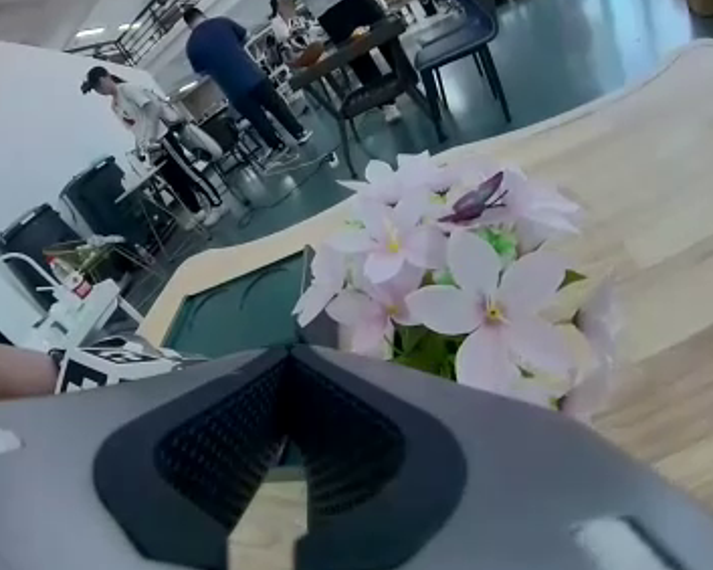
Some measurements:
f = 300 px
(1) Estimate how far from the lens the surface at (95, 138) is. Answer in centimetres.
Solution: approx. 238.9 centimetres
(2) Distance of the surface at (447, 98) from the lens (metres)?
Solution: approx. 1.799 metres
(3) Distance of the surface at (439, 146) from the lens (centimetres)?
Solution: approx. 145.9 centimetres
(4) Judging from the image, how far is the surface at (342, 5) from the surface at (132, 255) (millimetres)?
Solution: approx. 2617 millimetres
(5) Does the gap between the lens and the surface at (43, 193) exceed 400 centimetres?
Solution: nope
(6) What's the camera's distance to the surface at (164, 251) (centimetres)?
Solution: approx. 239.7 centimetres
